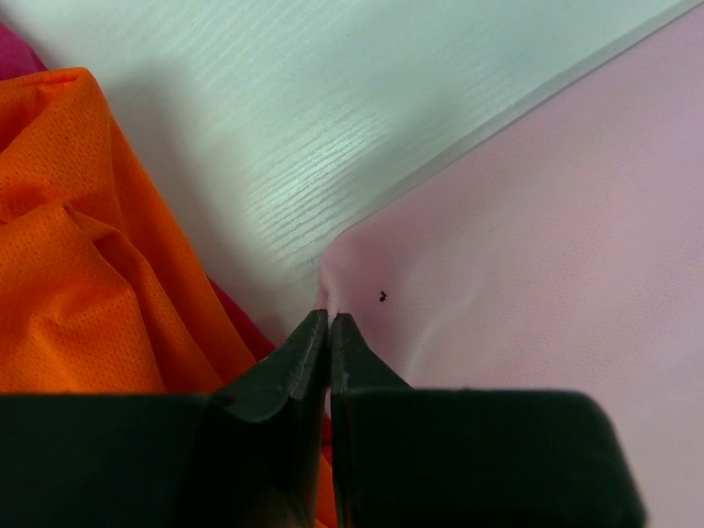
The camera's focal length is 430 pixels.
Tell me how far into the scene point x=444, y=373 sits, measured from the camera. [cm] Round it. About 17 centimeters.
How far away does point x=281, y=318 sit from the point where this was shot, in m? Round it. Depth: 0.17 meters.
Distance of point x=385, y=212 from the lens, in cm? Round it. 15 centimeters, roughly.
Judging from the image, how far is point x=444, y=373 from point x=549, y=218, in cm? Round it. It comes to 7 centimeters.
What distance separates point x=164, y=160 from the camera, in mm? About 158 millimeters.
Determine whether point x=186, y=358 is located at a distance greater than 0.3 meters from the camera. Nope.
